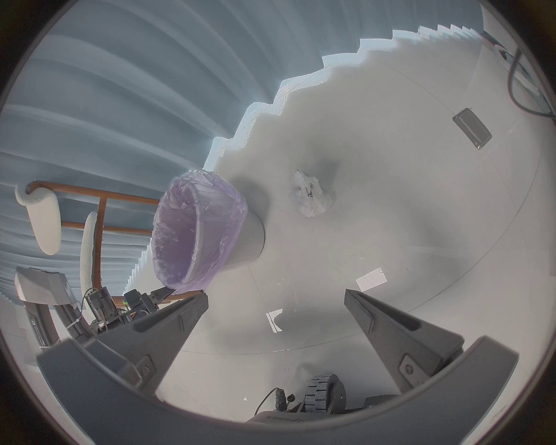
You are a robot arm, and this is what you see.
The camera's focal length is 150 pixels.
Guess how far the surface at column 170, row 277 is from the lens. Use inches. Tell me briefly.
10.4 inches.
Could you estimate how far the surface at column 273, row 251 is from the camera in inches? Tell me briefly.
Roughly 16.9 inches from the viewpoint.
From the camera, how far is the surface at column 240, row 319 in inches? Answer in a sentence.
It's 18.0 inches away.
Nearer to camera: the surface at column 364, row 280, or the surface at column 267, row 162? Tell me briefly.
The surface at column 364, row 280, I think.
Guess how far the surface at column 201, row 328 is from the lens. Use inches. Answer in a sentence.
The surface at column 201, row 328 sits about 21.9 inches away.
